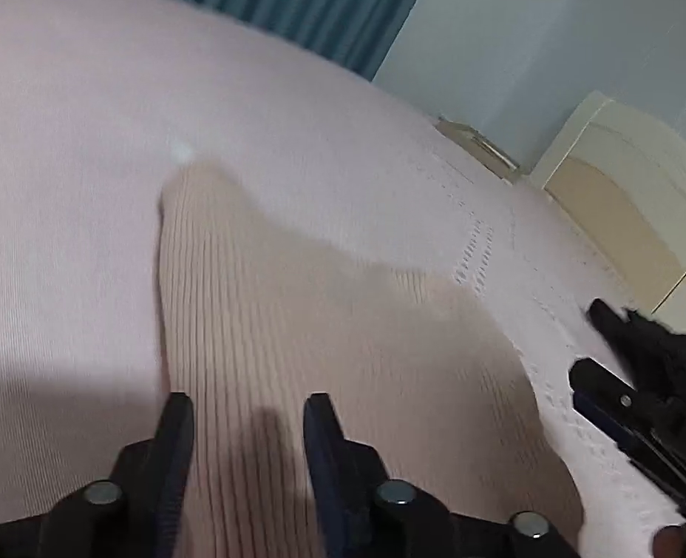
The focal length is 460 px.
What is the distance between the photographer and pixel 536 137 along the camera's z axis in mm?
2043

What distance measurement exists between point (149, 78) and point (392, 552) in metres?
0.599

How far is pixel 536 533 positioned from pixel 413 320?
0.697ft

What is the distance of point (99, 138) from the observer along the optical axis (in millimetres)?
348

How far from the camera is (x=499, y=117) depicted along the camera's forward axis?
2303 mm

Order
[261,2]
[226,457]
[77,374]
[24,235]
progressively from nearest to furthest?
[226,457], [77,374], [24,235], [261,2]

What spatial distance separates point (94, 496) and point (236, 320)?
0.144 m

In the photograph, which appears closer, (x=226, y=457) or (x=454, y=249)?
(x=226, y=457)

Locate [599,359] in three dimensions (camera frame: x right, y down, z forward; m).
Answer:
(0.431, 0.124, 0.662)

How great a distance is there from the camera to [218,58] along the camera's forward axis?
760 millimetres

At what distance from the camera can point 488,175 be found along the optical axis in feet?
4.238

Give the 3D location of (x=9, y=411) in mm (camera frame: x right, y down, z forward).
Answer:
(-138, 57, 150)

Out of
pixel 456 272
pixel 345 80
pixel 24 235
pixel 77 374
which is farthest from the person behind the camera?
pixel 345 80

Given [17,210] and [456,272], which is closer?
[17,210]

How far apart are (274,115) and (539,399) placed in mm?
509

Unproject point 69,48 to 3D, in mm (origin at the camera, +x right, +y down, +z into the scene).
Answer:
(-347, -318, 476)

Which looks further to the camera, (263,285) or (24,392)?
(263,285)

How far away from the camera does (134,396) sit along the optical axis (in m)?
0.194

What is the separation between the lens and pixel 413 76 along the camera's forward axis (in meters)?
2.102

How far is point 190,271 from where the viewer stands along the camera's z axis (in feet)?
0.753

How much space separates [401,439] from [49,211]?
0.829ft

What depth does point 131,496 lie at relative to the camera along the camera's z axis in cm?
7.4

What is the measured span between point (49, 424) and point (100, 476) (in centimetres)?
3.2
